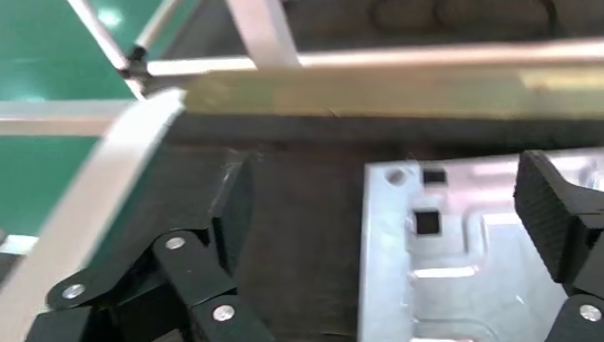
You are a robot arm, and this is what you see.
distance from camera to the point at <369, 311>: 0.203 meters.
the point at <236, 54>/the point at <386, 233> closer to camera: The point at <386, 233>.
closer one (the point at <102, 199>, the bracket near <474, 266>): The bracket near <474, 266>.
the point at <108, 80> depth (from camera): 1.702 meters.
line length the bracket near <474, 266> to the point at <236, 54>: 0.925 meters.
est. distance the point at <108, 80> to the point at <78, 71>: 0.155 meters.
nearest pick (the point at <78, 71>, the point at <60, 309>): The point at <60, 309>.
